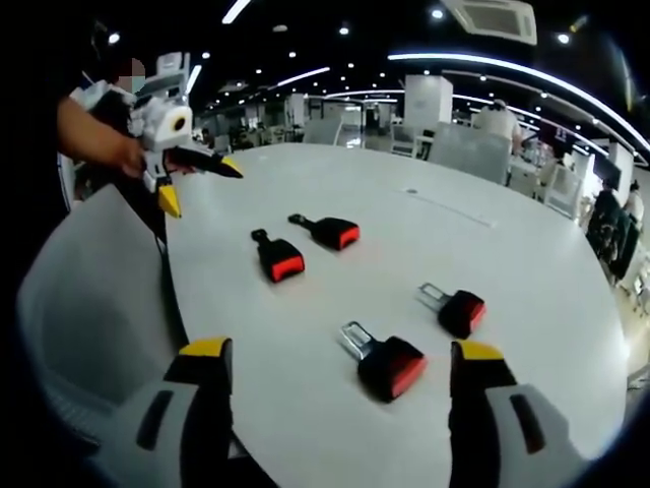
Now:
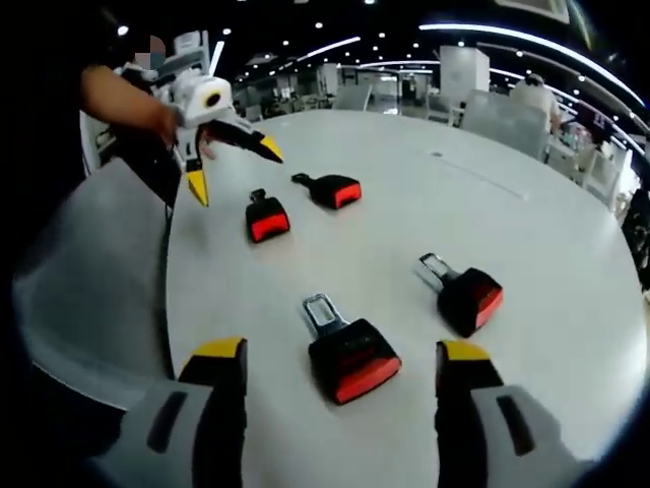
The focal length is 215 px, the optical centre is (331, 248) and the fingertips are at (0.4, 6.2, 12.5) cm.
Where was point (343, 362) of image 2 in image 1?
[390, 367]
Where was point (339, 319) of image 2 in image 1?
[374, 339]
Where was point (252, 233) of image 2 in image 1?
[271, 274]
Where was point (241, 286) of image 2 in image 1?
[273, 321]
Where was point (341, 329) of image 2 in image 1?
[381, 345]
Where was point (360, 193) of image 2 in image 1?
[359, 234]
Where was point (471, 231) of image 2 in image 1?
[453, 260]
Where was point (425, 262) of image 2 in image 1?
[423, 290]
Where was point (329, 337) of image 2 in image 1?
[374, 352]
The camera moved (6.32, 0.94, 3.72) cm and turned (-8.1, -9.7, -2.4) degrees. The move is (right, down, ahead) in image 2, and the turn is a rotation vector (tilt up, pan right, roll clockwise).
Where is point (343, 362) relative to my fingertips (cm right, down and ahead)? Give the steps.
Same point in image 1: (390, 367)
Lens distortion: too large to triangulate
Estimated depth ≈ 11.4 cm
Right of the camera ≈ 0.7 cm
Down from the camera ≈ 6.7 cm
Offset = (right, down, depth) - fingertips = (0.7, 6.7, 11.4) - (0.4, 6.2, 12.5) = (0.3, 0.5, -1.1) cm
Between the fingers? yes
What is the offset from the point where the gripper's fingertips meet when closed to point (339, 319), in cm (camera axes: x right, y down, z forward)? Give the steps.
Same point in image 1: (374, 339)
Lens distortion: small
Corrected for the turn = (374, 339) rotated by (8.1, 9.7, 2.4) degrees = (407, 311)
Disparity in x = 407 - 339 = 68 px
Pixels from centre = 407 - 331 = 76 px
Depth = (focal length · move right - pixels from centre · move ahead) / disparity = (215 · 6.32 - 76 · 3.72) / 68 = (1358.8 - 282.72) / 68 = 1076.08 / 68 = 15.8 cm
Right of the camera ≈ 0.6 cm
Down from the camera ≈ 5.5 cm
Offset = (right, down, depth) - fingertips = (0.6, 5.5, 15.8) - (0.4, 6.2, 12.5) = (0.2, -0.7, 3.3) cm
Between the fingers? no
